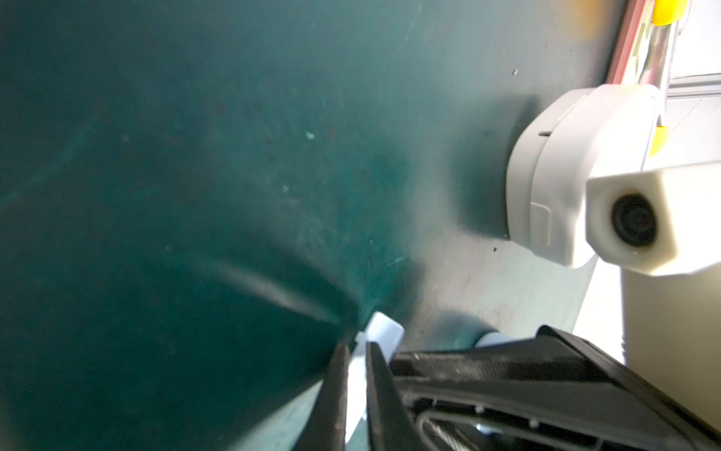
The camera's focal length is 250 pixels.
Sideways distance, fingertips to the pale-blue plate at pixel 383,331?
Right 0.4 inches.
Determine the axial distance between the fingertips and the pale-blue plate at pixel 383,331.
0.2 inches.
